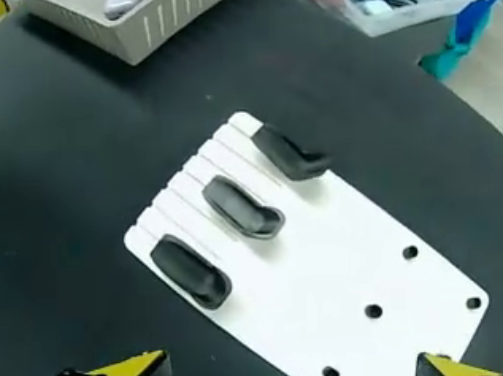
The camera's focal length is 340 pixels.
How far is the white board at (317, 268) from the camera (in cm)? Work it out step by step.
Real span ≈ 15.8 cm
Opposite edges: (255, 352), (368, 201)
Apparent span = √((368 − 255)² + (352 − 201)²) = 189 px
Distance = focal length × real span ÷ apparent span = 340 × 15.8 ÷ 189 = 28.4 cm
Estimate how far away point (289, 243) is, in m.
0.270
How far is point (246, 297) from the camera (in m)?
0.256
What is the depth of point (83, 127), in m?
0.283
